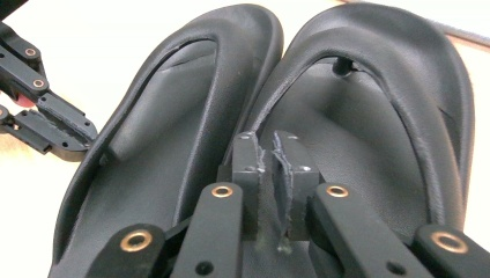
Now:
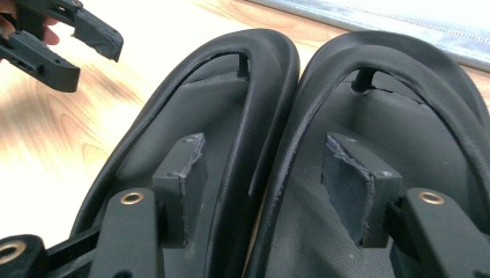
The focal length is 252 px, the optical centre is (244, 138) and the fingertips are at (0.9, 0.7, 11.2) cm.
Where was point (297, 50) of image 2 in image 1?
[282, 26]
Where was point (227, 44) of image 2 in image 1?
[196, 30]
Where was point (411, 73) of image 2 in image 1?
[378, 63]
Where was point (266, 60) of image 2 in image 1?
[235, 47]
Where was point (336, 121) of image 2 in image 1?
[313, 107]
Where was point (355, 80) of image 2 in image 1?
[336, 62]
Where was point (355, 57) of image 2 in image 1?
[322, 44]
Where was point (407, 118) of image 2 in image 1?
[386, 104]
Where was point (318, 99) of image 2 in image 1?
[275, 94]
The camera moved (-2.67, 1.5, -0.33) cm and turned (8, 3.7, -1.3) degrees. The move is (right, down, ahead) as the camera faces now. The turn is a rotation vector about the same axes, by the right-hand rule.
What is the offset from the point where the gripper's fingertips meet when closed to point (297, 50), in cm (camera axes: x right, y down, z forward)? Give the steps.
Match in image 1: (282, 26)
Lens distortion: small
Without the rotation = (282, 26) rotated by (-8, -3.7, 1.3) degrees = (266, 67)
Parallax in x = 266 − 297 = -31 px
Pixels from centre = 266 − 244 = 22 px
Depth = (focal length × move right − pixels from centre × move ahead) / parallax = (252 × (-2.67) − 22 × (-0.33)) / (-31) = (-672.84 − (-7.26)) / (-31) = -665.58 / (-31) = 21.5 cm
Right of the camera = (x − centre x) × depth / focal length = (297 − 244) × 21.5 / 252 = 4.5 cm
Down from the camera = (y − centre y) × depth / focal length = (50 − 138) × 21.5 / 252 = -7.5 cm
Offset = (right, down, depth) − fingertips = (4.5, -7.5, 21.5) − (0.9, 0.7, 11.2) = (3.6, -8.2, 10.3) cm
Between the fingers? no
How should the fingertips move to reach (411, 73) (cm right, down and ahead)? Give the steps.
Match in image 1: (378, 63)
Lens distortion: small
Without the rotation = (378, 63) rotated by (-8, -3.7, 1.3) degrees = (355, 104)
Parallax in x = 355 − 411 = -56 px
Pixels from centre = 355 − 244 = 111 px
Depth = (focal length × move right − pixels from centre × move ahead) / parallax = (252 × (-2.67) − 111 × (-0.33)) / (-56) = (-672.84 − (-36.63)) / (-56) = -636.21 / (-56) = 11.4 cm
Right of the camera ≈ 7.7 cm
Down from the camera ≈ -3.0 cm
Offset = (right, down, depth) − fingertips = (7.7, -3.0, 11.4) − (0.9, 0.7, 11.2) = (6.8, -3.7, 0.2) cm
Between the fingers? no
